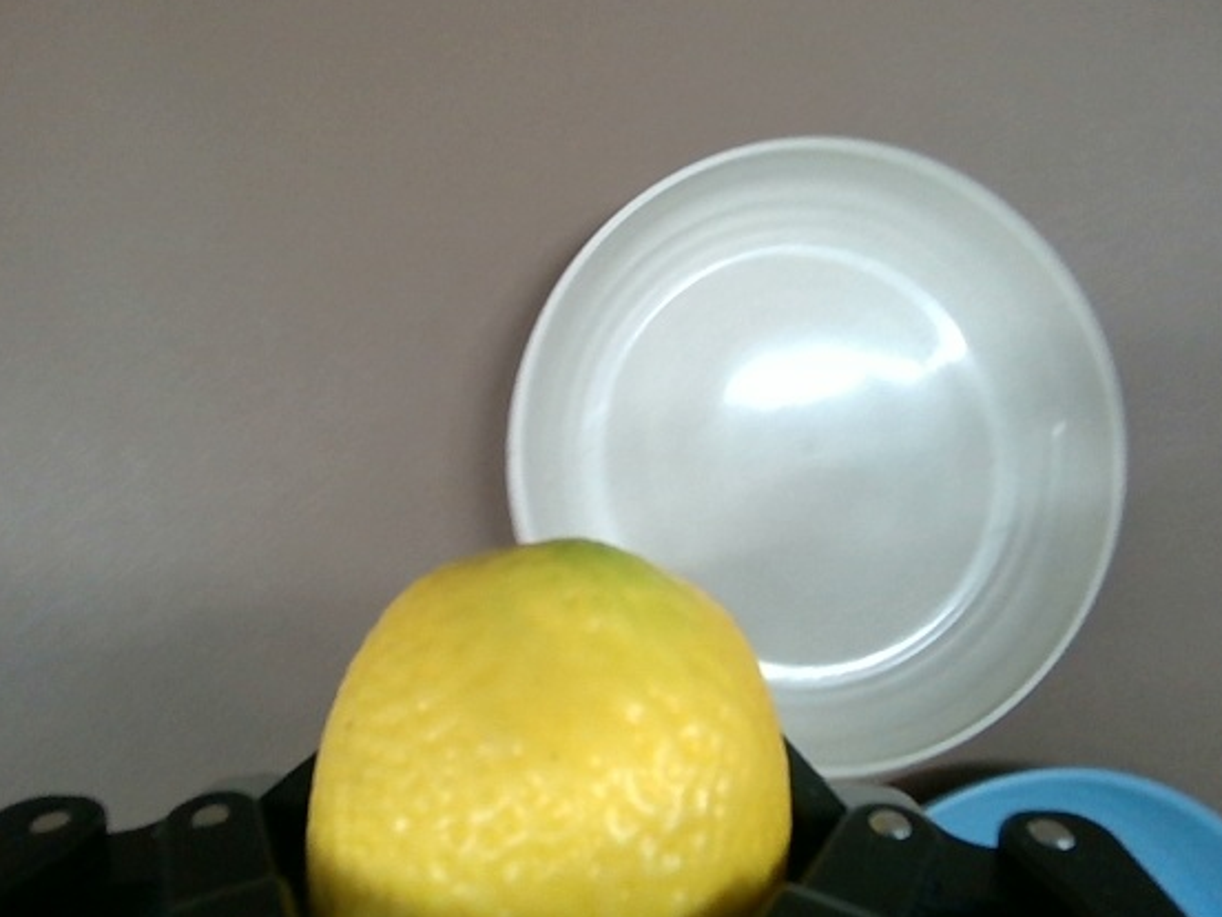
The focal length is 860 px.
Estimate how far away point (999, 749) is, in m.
0.29
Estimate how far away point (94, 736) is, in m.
0.26
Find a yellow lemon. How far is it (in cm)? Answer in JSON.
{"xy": [552, 760], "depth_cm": 10.0}
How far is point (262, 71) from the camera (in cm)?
27.1
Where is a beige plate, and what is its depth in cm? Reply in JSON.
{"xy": [815, 448], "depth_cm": 28.1}
